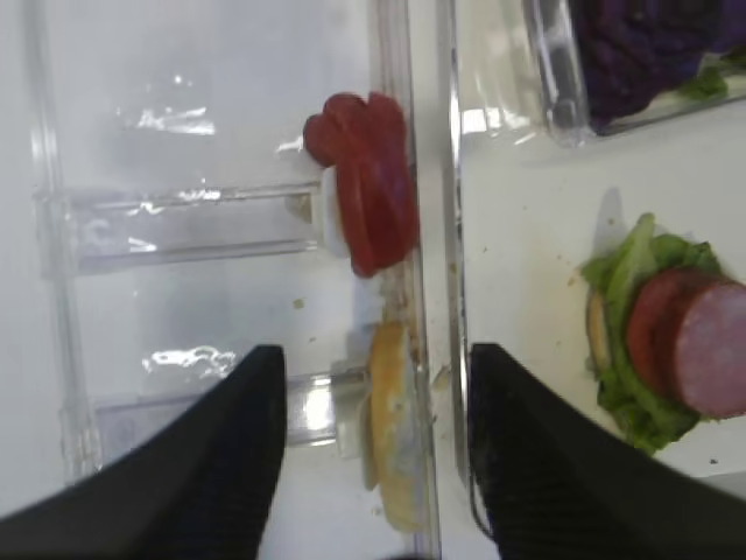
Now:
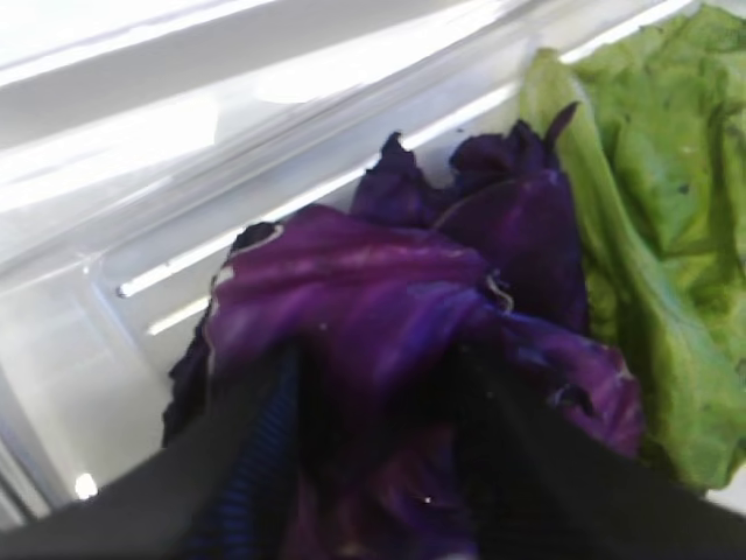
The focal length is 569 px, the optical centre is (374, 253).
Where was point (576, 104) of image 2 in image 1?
out of view
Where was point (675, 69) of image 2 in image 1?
out of view
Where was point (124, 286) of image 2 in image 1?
out of view
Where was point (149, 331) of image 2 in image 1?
out of view
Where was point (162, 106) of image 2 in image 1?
out of view
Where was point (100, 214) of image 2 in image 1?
out of view
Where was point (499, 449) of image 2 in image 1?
on the gripper
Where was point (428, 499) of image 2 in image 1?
out of view
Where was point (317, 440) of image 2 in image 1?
out of view
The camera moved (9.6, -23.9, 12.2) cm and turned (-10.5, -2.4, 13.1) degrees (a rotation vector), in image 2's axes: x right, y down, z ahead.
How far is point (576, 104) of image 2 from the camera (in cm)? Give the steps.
Same point in image 1: out of view, so can't triangulate
Depth by eye: about 12.9 cm
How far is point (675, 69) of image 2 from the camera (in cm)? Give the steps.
Same point in image 1: out of view, so can't triangulate
Depth by eye: about 13.6 cm
